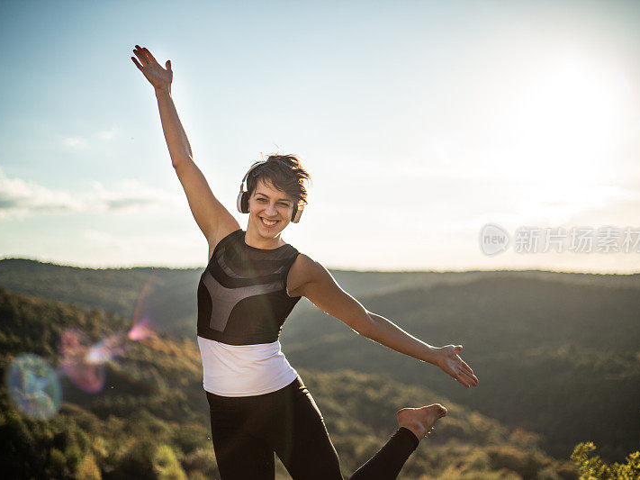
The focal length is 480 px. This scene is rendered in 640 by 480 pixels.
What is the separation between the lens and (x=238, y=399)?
2.67 meters

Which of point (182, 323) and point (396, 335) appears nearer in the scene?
point (396, 335)

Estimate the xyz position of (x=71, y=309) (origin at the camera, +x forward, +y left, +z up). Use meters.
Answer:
(22.17, 11.47, -3.20)

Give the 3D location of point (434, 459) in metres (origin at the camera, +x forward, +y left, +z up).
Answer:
(21.06, -5.03, -9.66)

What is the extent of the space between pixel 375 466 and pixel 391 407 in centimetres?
3058

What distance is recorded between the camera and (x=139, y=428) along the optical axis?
14539 mm

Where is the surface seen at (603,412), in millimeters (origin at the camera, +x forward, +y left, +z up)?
(35251, -20884, -12665)

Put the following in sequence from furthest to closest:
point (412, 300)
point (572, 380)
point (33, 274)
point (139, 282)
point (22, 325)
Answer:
point (412, 300) > point (139, 282) > point (572, 380) > point (33, 274) > point (22, 325)

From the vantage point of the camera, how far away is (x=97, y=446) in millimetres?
11296

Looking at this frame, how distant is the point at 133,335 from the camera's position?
25419 mm

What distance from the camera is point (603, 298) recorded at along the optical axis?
173ft

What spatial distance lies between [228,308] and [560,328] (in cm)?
5503

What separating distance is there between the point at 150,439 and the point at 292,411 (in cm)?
1256

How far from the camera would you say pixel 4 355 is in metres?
14.2

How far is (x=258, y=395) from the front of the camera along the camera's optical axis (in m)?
2.67

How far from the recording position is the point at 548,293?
188ft

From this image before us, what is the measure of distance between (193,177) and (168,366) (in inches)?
872

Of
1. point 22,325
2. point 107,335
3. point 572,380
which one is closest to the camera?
point 22,325

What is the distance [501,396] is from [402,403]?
12815 mm

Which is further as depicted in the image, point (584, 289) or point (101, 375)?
point (584, 289)

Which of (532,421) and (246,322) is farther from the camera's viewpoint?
(532,421)

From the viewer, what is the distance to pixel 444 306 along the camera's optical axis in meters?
64.5

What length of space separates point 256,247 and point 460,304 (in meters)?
63.8
